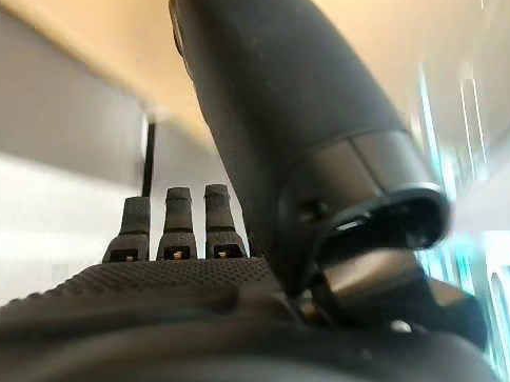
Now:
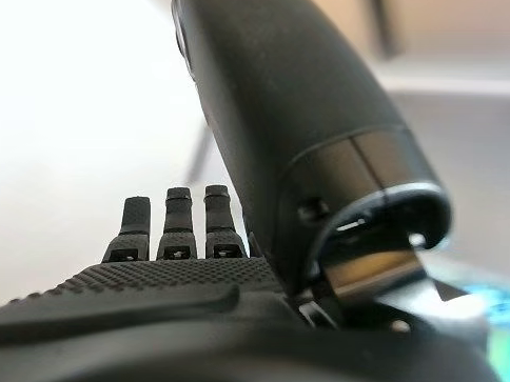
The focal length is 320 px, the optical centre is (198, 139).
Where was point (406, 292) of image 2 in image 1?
on the gripper
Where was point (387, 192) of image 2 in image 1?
on the gripper
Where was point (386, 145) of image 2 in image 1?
on the gripper
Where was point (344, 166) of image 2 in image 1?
on the gripper
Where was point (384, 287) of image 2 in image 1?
on the gripper
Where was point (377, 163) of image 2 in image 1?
on the gripper
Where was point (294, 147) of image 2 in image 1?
on the gripper
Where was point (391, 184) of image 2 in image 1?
on the gripper
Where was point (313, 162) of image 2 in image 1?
on the gripper
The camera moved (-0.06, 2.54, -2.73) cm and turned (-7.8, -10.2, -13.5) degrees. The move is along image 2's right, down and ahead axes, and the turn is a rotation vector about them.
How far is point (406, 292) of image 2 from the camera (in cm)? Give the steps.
Same point in image 1: it moves with the camera, so can't triangulate
Depth by eye ≈ 4.9 cm
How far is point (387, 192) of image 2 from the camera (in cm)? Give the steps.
Same point in image 1: it moves with the camera, so can't triangulate
Depth by eye ≈ 4.5 cm
